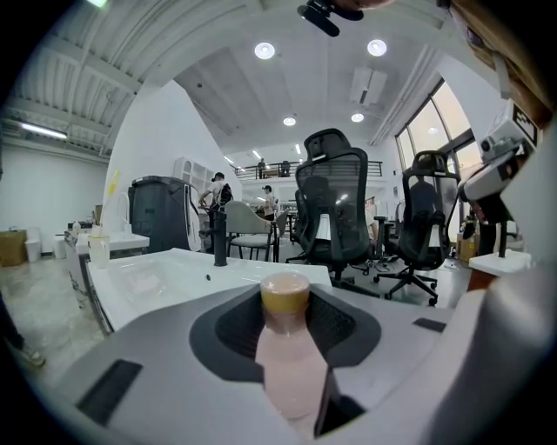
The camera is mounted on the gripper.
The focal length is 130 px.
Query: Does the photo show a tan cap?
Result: yep
